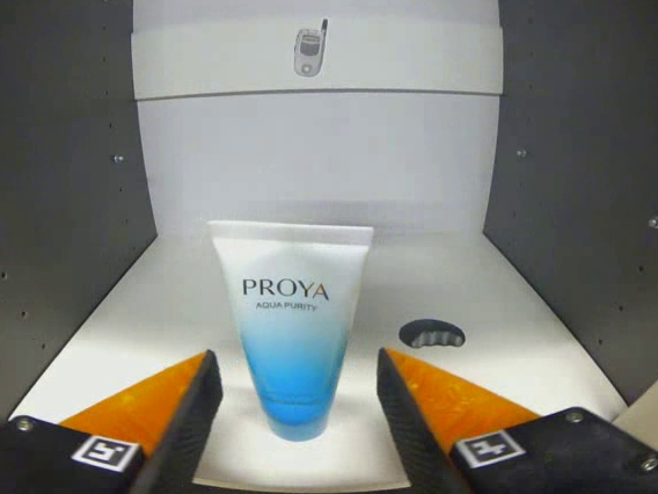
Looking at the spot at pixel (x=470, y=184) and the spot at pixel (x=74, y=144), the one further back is the spot at pixel (x=470, y=184).
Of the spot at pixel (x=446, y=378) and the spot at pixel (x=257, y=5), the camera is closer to the spot at pixel (x=446, y=378).
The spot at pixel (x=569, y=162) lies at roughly 21.5 cm from the camera.
